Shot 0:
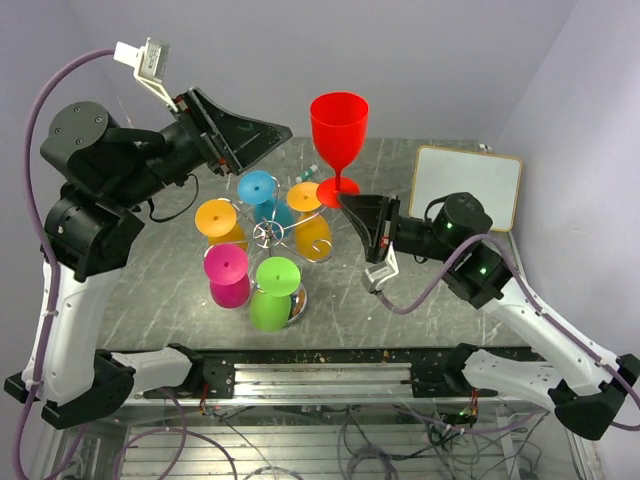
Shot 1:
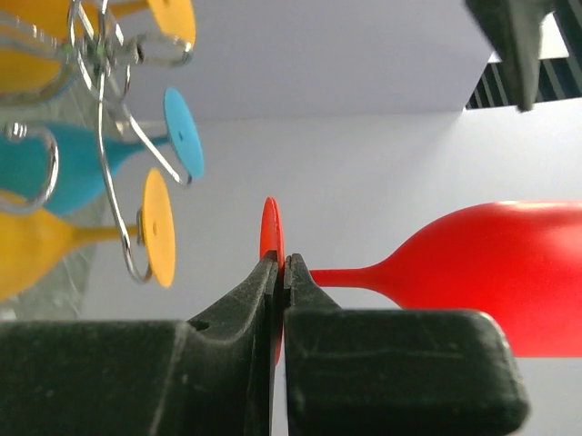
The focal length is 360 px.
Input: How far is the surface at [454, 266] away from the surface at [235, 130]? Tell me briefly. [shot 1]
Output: 82 cm
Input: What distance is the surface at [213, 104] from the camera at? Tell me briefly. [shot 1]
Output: That's 88 cm.
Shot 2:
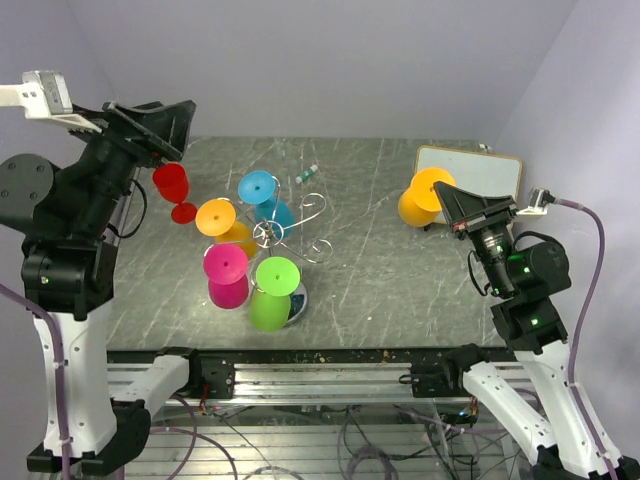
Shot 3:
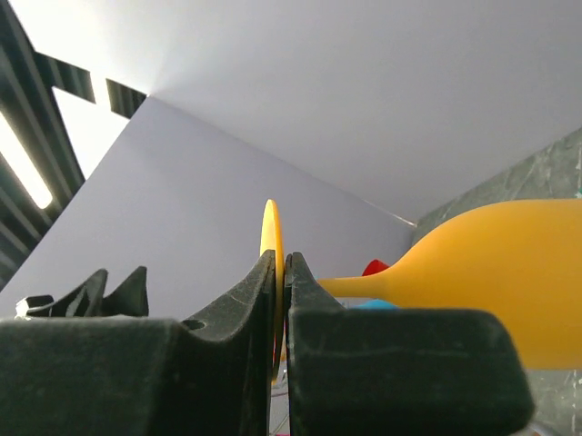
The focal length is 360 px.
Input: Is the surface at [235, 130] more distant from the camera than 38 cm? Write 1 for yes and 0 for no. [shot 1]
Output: 1
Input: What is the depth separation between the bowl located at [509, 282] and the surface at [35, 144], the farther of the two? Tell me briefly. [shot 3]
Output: The surface at [35, 144] is 259 cm farther back.
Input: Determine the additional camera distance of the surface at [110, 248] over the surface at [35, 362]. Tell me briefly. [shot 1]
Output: by 74 cm
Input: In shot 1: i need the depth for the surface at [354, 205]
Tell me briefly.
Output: It's 80 cm away.
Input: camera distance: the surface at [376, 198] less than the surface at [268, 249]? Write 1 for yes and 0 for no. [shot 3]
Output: 0
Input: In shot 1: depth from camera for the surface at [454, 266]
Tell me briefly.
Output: 16 cm or so.
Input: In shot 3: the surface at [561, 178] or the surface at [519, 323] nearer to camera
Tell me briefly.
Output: Closer: the surface at [519, 323]
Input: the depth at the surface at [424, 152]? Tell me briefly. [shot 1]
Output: The surface at [424, 152] sits about 87 cm away.
